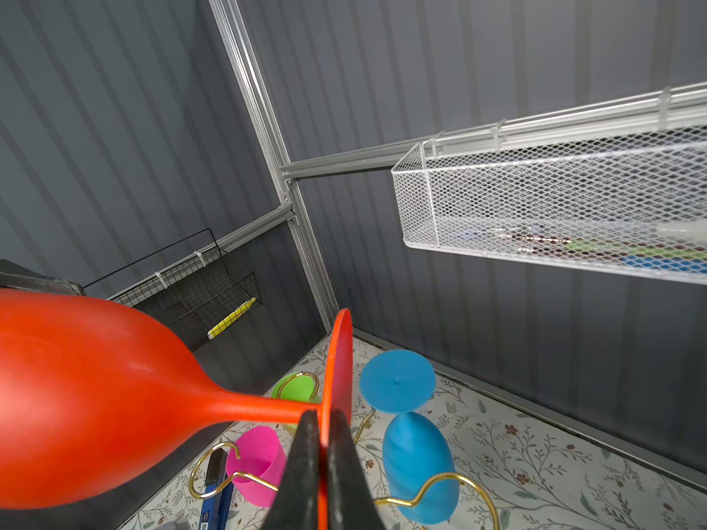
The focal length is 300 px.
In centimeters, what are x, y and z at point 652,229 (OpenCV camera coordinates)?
(27.2, -3.1, 30.1)

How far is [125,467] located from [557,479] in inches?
22.92

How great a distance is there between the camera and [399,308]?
2.457 feet

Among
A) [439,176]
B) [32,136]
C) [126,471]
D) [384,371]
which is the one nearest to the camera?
[126,471]

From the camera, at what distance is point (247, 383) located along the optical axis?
789mm

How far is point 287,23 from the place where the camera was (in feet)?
1.819

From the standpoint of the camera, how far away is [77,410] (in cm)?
9.0

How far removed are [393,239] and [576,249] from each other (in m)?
0.356

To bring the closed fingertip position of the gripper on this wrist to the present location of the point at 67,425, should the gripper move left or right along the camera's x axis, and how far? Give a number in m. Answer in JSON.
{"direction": "left", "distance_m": 0.083}

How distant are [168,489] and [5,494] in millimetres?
696

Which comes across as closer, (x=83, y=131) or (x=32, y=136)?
(x=32, y=136)

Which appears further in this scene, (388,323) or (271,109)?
(388,323)

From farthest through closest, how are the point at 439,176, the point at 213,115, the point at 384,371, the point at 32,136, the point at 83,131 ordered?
the point at 213,115, the point at 83,131, the point at 32,136, the point at 439,176, the point at 384,371

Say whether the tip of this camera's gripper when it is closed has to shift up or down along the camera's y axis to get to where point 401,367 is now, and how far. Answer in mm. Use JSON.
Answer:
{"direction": "down", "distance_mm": 52}

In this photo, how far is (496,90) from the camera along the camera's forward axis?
39.6 cm

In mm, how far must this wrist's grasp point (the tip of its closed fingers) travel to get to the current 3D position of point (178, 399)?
56

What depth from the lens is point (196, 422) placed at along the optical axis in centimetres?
10.9

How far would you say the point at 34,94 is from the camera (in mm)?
435

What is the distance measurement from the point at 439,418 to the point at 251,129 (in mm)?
735

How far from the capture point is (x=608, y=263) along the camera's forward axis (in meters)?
0.298

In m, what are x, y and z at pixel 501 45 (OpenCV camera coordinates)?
(0.175, -0.247, 0.370)

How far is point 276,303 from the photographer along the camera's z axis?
0.825 meters

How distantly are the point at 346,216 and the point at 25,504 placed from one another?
2.153 feet

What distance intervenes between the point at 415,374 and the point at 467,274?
0.310 meters

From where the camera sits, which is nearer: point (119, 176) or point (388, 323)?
point (119, 176)

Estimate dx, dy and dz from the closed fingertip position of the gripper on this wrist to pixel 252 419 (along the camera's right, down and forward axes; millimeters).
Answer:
(-28, 6, 15)

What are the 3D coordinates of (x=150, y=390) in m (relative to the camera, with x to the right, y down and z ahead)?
(-0.074, 0.043, 0.102)
